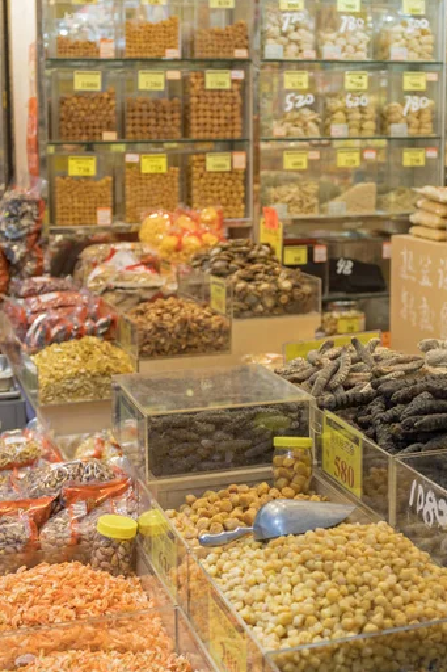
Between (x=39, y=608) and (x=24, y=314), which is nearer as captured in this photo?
(x=39, y=608)

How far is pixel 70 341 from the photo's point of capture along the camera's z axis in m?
3.69

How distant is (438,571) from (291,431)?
2.00 ft

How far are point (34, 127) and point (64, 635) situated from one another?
3.88 meters

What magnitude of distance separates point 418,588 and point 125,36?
14.5 feet

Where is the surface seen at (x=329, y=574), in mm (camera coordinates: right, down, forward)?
(177, 396, 1713)

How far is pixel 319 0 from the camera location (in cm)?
586

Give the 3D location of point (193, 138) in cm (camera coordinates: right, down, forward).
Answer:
(-17, -108, 564)

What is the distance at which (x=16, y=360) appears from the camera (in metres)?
4.09

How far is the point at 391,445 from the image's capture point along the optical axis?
206cm

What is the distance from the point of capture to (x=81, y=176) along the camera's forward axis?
555cm

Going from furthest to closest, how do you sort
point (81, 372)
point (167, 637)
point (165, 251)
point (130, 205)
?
point (130, 205) → point (165, 251) → point (81, 372) → point (167, 637)

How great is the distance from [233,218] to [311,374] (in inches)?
132

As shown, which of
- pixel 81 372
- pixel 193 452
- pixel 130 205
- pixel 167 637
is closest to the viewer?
pixel 167 637

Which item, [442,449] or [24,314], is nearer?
[442,449]

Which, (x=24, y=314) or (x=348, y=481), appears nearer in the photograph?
(x=348, y=481)

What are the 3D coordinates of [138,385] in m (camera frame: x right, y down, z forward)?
(-0.20, 0.12, 2.42)

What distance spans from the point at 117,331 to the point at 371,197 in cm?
268

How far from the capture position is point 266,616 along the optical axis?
161cm

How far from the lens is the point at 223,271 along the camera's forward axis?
4.00m

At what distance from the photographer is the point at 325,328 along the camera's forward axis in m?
5.84

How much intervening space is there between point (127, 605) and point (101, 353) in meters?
1.66

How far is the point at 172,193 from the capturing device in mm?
5702
